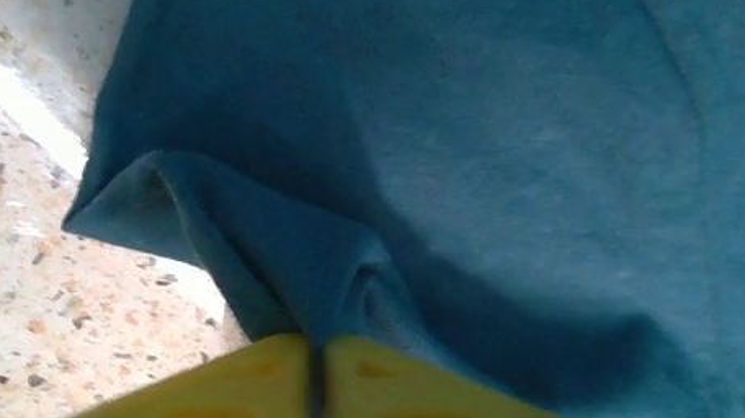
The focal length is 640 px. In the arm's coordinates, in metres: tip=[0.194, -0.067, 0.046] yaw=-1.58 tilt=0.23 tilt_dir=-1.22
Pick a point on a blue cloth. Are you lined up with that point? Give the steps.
Blue cloth: at (469, 79)
Spot straight below the gripper: (278, 237)
Offset right in the image ≈ 0.037 m
Offset up in the image ≈ 0.031 m
Image right, in the arm's axes = (cos(yaw), sin(yaw)) = (cos(-1.58), sin(-1.58)) = (-0.009, -1.000)
Image up, in the arm's axes = (-sin(yaw), cos(yaw)) = (1.000, -0.009)
Move = offset right × image right + offset up × image up = 0.037 × (-0.009, -1.000) + 0.031 × (1.000, -0.009) = (0.031, -0.037) m
Goal = tip + move = (0.194, -0.067) + (0.031, -0.037) = (0.225, -0.104) m
Distance to move = √(0.031² + (-0.037)²) = 0.048 m
Lined up (within 0.02 m)? 0.048 ≥ 0.02, so no
